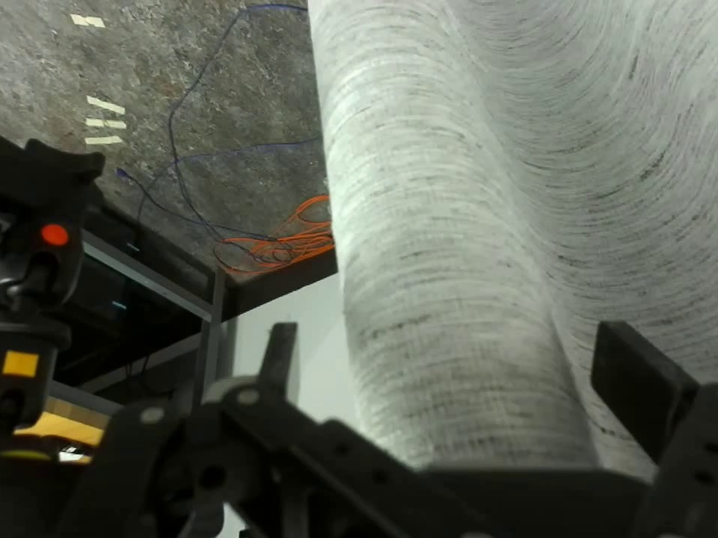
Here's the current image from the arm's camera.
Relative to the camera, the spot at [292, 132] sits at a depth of 1.80 metres.
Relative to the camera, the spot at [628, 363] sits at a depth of 0.14 metres.
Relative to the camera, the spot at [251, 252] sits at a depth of 2.30 metres.
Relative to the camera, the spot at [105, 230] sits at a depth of 2.05 metres.
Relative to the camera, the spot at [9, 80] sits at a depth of 1.66 metres.
